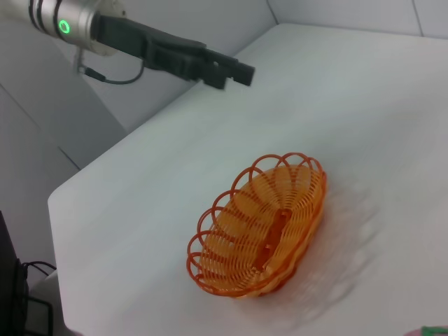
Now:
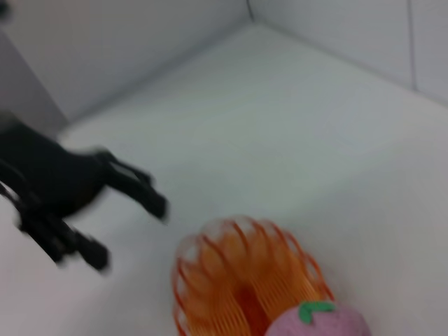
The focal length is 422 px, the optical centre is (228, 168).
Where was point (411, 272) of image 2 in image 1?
[428, 170]
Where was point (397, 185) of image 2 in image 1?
[410, 109]
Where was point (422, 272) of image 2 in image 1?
[438, 168]
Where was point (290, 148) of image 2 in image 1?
[312, 104]
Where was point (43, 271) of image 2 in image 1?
[114, 241]
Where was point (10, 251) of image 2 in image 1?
[85, 234]
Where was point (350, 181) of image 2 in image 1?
[368, 116]
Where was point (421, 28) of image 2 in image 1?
out of view
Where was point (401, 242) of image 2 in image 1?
[417, 150]
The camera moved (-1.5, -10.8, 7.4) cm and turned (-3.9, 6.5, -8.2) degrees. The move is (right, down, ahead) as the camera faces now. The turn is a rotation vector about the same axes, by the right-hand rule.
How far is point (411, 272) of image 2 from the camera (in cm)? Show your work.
Same point in image 1: (428, 170)
Lens distortion: small
Corrected for the turn = (428, 170) rotated by (3.9, -6.5, 8.2) degrees = (372, 166)
Shift in y = 166 - 272 = -106 px
Pixels from centre = 166 - 168 = -2 px
Depth = (focal length * move down - pixels from centre * move ahead) / shift = (422 * (-10.8) - (-2) * 7.4) / (-106) = (-4557.6 - (-14.8)) / (-106) = -4542.8 / (-106) = 42.9 cm
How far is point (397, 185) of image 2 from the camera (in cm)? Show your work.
Same point in image 1: (410, 109)
Lens distortion: small
Corrected for the turn = (410, 109) rotated by (3.9, -6.5, 8.2) degrees = (365, 105)
Shift in y = 105 - 185 = -80 px
Pixels from centre = 105 - 168 = -63 px
Depth = (focal length * move down - pixels from centre * move ahead) / shift = (422 * (-10.8) - (-63) * 7.4) / (-80) = (-4557.6 - (-466.2)) / (-80) = -4091.4 / (-80) = 51.1 cm
